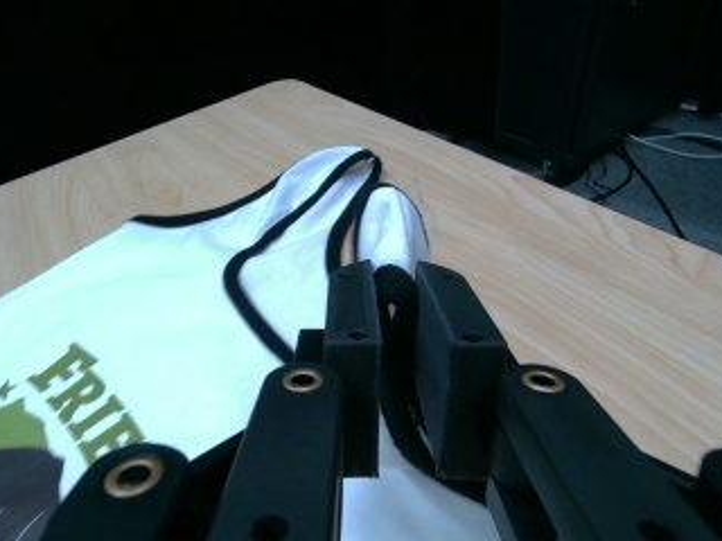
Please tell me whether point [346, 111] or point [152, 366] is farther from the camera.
Point [346, 111].
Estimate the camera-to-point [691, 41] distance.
~1.64 m.
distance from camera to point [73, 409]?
~0.23 m.
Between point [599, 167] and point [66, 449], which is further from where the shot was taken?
Point [599, 167].
